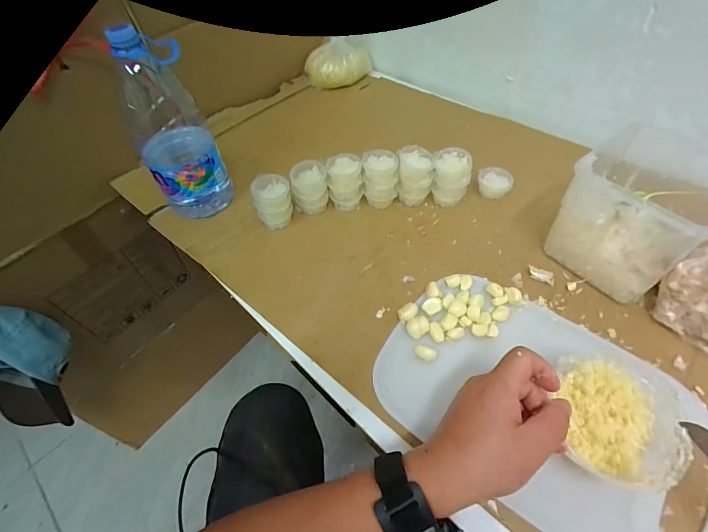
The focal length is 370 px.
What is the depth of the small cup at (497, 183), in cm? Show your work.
Endpoints: (477, 183), (513, 183)
True span ≈ 5.6 cm
Apparent span = 513 − 477 = 36 px
Depth = focal length × true span ÷ apparent span = 370 × 5.6 ÷ 36 = 57.6 cm
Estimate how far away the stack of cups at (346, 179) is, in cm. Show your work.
Endpoints: (343, 153), (348, 211)
True span ≈ 8.7 cm
Apparent span = √((348 − 343)² + (211 − 153)²) = 58 px
Depth = focal length × true span ÷ apparent span = 370 × 8.7 ÷ 58 = 55.5 cm
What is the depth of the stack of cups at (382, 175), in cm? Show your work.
Endpoints: (378, 149), (383, 209)
True span ≈ 8.9 cm
Apparent span = √((383 − 378)² + (209 − 149)²) = 60 px
Depth = focal length × true span ÷ apparent span = 370 × 8.9 ÷ 60 = 54.9 cm
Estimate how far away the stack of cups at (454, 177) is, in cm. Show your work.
Endpoints: (453, 147), (449, 207)
True span ≈ 8.9 cm
Apparent span = √((453 − 449)² + (207 − 147)²) = 60 px
Depth = focal length × true span ÷ apparent span = 370 × 8.9 ÷ 60 = 54.9 cm
